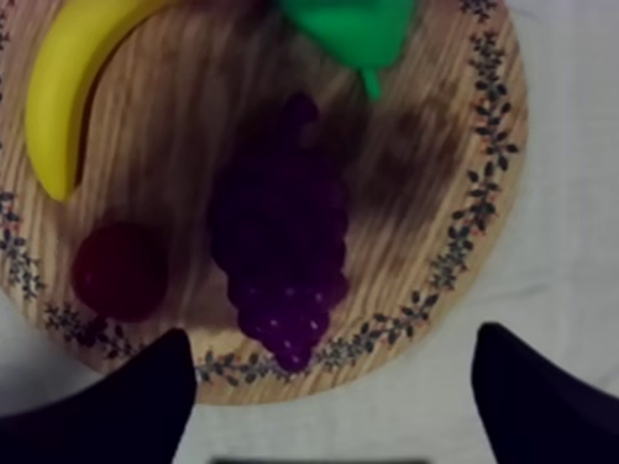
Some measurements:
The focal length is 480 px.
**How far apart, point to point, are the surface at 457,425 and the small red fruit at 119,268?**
~24.3 cm

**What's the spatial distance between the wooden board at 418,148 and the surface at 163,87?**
~13.0 cm

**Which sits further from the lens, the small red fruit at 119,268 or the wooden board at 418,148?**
The wooden board

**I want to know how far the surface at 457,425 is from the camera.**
~30.2 cm

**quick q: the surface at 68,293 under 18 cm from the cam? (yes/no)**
No

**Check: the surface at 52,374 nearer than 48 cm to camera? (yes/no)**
Yes

